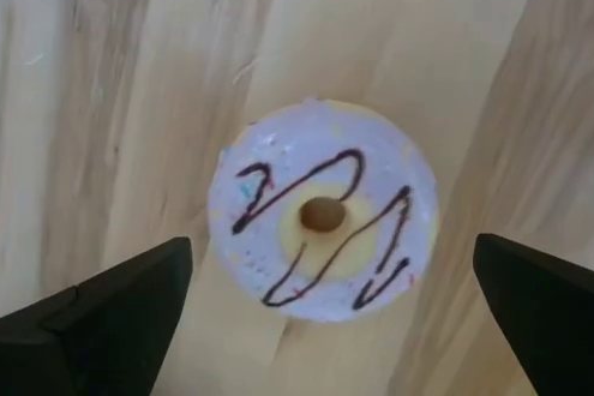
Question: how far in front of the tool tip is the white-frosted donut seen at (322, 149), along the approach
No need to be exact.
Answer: approx. 0.02 m

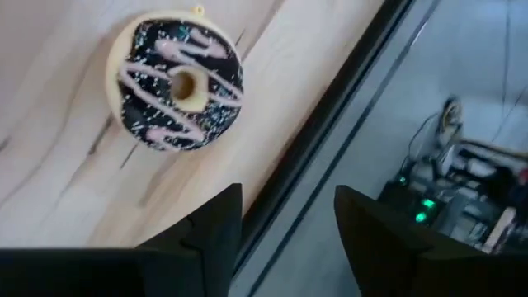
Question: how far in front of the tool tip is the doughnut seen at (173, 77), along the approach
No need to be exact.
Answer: approx. 0.06 m

